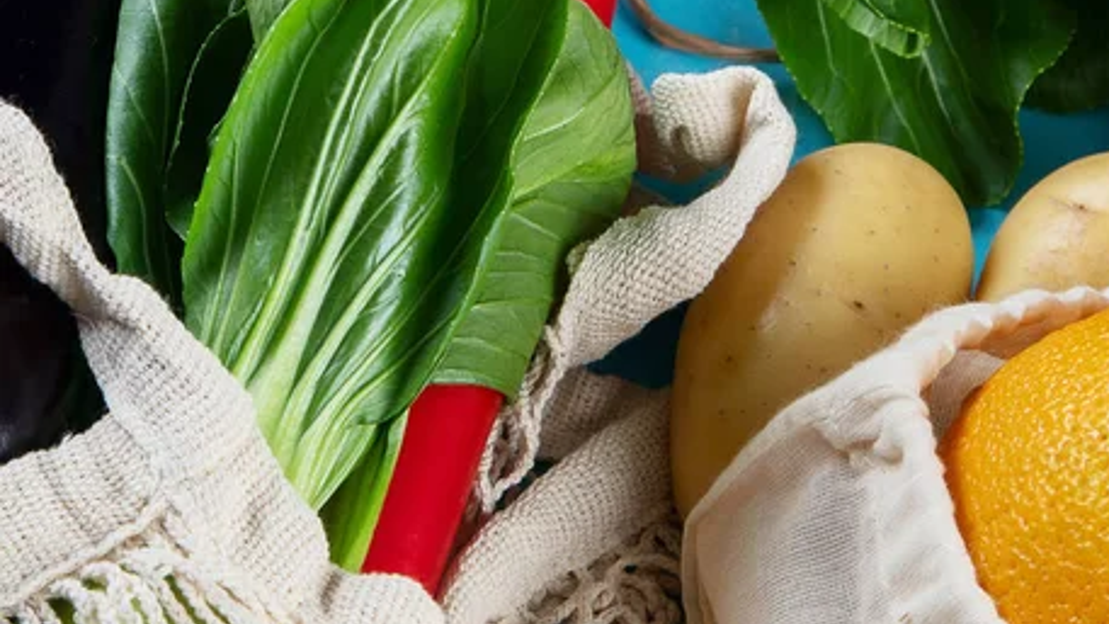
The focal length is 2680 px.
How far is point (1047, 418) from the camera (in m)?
0.466
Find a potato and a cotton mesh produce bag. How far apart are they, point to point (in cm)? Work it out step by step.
Potato: at (814, 295), depth ~ 54.3 cm
Cotton mesh produce bag: at (610, 433), depth ~ 54.6 cm
Gap across the image ~ 5.0 cm
Depth gap = 54.6 - 54.3 = 0.3 cm
Distance = sqrt(gap across the image**2 + depth gap**2) = sqrt(5.0**2 + 0.3**2) = 5.0 cm
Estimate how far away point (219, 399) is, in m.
0.451
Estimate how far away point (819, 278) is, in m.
0.545
